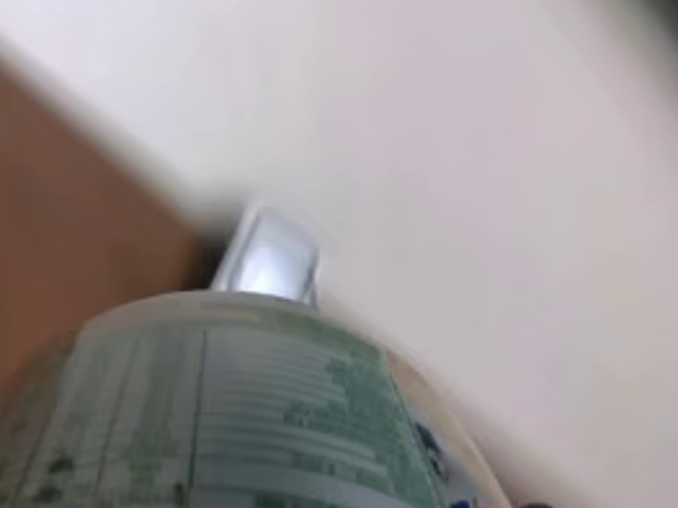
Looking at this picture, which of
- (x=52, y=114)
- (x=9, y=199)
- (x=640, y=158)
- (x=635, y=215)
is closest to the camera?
(x=9, y=199)

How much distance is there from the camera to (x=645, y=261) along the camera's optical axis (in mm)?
773

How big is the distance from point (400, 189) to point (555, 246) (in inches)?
5.77

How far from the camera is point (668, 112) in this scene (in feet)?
2.11

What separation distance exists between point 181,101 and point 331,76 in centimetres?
12.6

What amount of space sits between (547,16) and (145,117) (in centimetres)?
31.7

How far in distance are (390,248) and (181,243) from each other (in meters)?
0.21

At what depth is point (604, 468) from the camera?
1.07 meters

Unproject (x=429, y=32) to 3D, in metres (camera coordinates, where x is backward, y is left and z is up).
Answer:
(-0.605, -0.060, 0.155)

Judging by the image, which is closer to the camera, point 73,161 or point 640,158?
point 73,161

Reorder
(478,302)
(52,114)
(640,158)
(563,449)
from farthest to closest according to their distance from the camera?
(563,449) > (478,302) > (640,158) > (52,114)

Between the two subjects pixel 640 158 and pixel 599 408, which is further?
pixel 599 408

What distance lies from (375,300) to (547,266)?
0.550 feet

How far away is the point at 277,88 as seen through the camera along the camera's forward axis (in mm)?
656

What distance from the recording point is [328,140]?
0.69m

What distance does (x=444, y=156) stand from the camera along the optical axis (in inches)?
27.34

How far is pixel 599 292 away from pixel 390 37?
0.34 metres

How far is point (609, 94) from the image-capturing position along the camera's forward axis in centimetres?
63.3

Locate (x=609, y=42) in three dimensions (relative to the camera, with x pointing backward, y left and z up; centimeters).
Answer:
(-60.1, -17.7, 14.2)

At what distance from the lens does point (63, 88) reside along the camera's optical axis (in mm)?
640

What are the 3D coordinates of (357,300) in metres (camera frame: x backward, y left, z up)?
(-0.866, -0.015, -0.047)

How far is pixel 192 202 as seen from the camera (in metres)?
0.70
